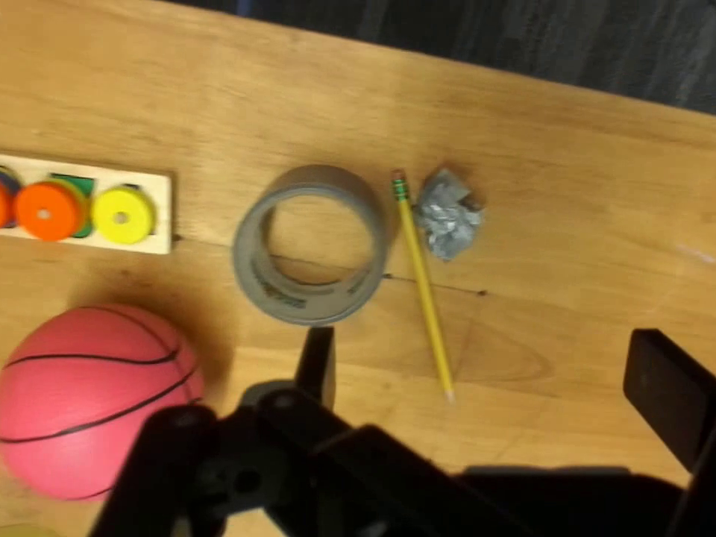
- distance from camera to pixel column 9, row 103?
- 13.8 in from the camera.
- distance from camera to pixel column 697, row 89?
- 46.7 in from the camera.
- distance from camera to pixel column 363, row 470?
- 3.5 in from the camera.
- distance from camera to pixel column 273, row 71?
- 13.2 in from the camera.
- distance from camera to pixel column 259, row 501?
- 4.6 in from the camera.
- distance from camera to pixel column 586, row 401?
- 16.2 in from the camera.
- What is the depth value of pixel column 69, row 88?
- It's about 13.6 in away.
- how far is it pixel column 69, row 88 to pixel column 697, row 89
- approx 50.6 in
